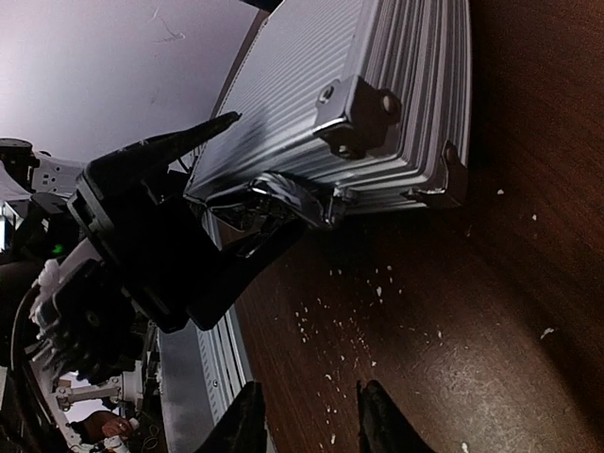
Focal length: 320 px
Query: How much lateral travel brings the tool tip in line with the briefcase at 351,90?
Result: 1.2 cm right
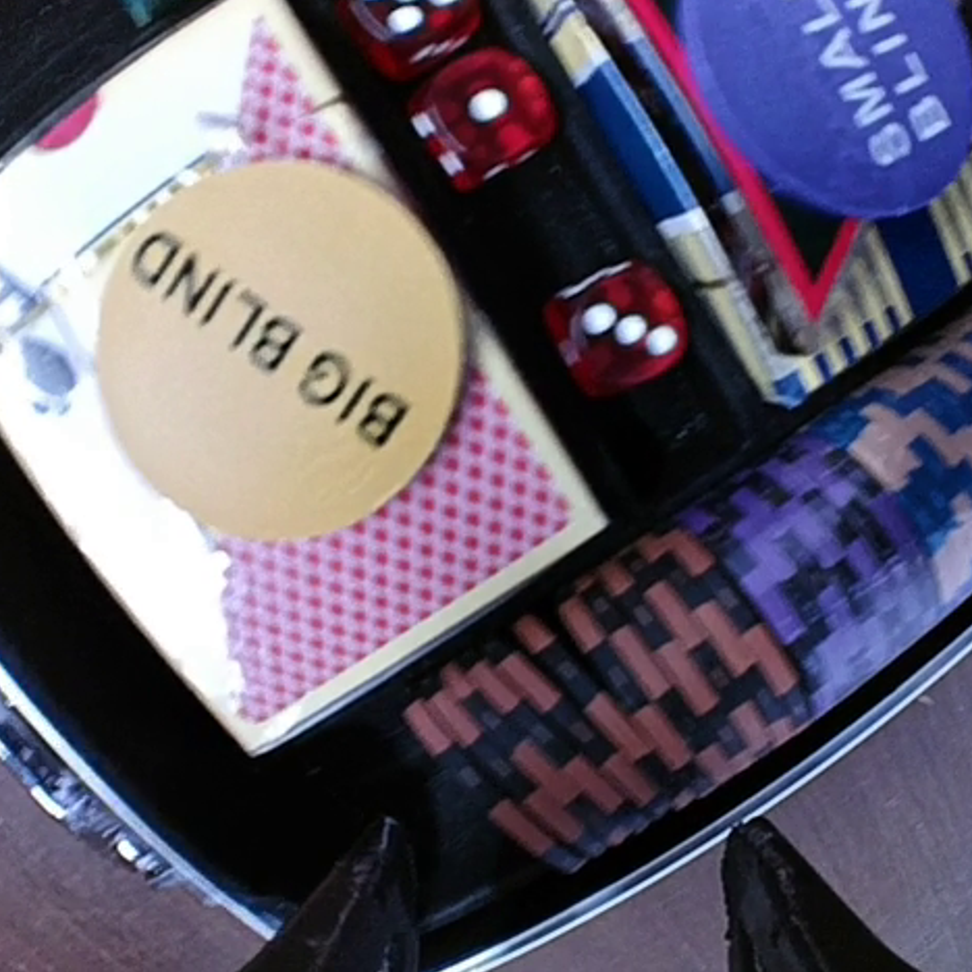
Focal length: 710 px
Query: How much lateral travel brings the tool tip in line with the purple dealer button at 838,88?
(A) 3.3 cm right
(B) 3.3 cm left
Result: (A)
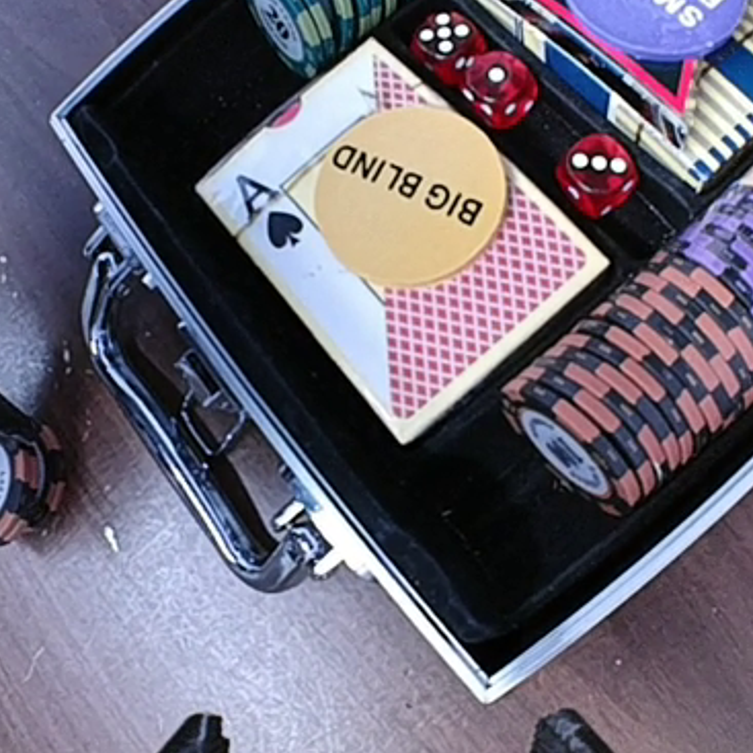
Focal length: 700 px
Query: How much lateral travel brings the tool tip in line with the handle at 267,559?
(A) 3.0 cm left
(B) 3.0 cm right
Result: (A)
